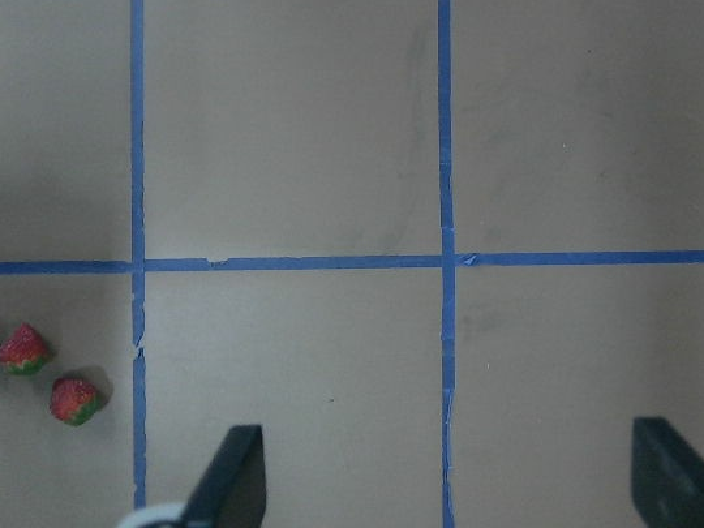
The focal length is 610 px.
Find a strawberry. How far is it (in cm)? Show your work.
Location: (24, 352)
Edges: (9, 339), (38, 368)
Size in pixels = sqrt((38 - 9)^2 + (368 - 339)^2) = 41 px
Physical size: about 3.0 cm
Distance from the camera = focal length * physical size / size in pixels = 610 * 3.0 / 41 = 44.6 cm
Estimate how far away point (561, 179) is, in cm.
47.7
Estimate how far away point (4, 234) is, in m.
0.471
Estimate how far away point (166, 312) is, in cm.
47.4
